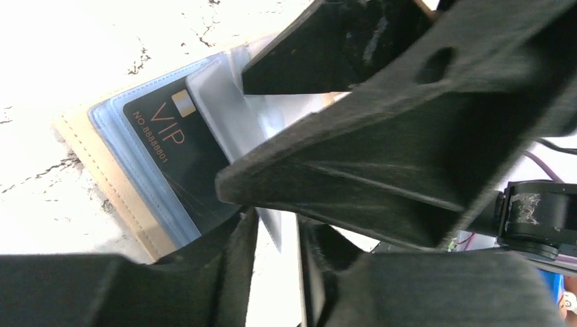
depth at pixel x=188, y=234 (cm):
14.7
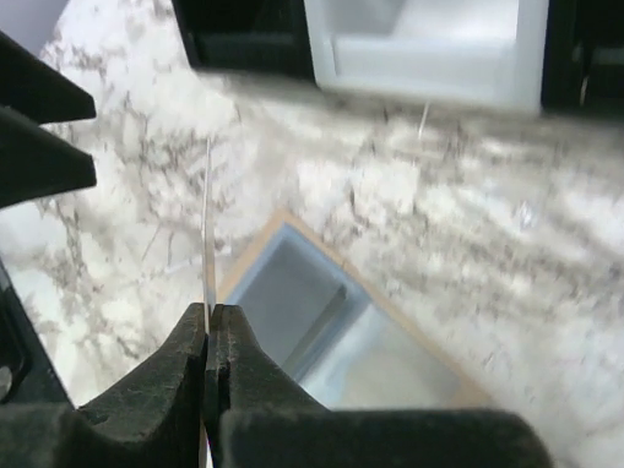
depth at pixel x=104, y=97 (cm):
50.0
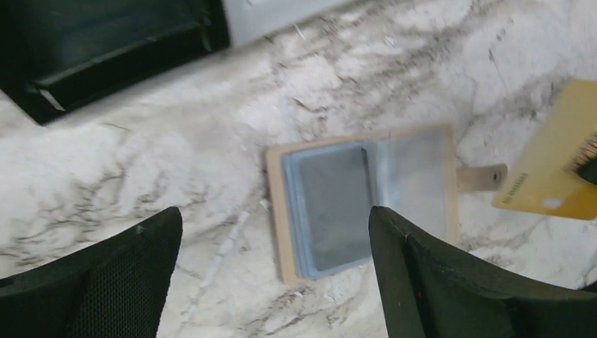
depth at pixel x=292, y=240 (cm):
28.1
